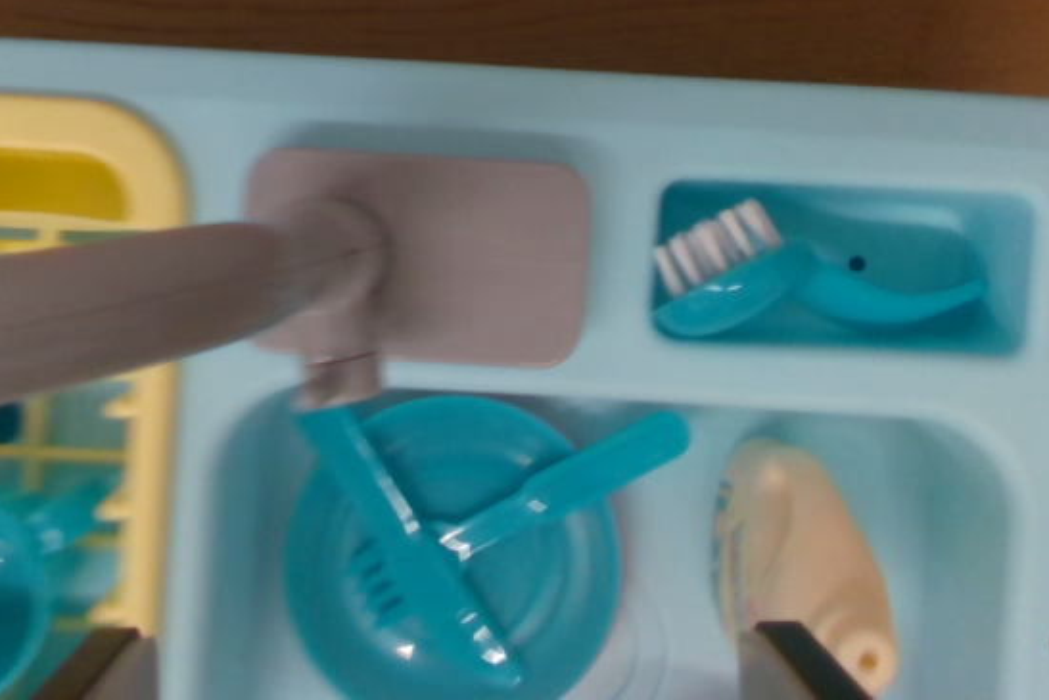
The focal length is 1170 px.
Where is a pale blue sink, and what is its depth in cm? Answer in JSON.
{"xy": [242, 528], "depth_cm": 32.6}
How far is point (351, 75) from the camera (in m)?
0.290
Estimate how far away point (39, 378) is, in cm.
14.1
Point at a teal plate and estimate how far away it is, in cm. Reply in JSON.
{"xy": [559, 583], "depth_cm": 34.8}
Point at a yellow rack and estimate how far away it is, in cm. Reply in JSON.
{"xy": [20, 183], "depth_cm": 31.9}
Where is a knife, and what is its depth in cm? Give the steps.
Pixel: (394, 545)
Edges: (387, 562), (430, 533)
Apparent span = √((430 − 387)² + (562 − 533)²) = 52 px
True span ≈ 1.5 cm
Depth = focal length × true span ÷ apparent span = 1170 × 1.5 ÷ 52 = 33.8 cm
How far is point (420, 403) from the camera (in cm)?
34.2
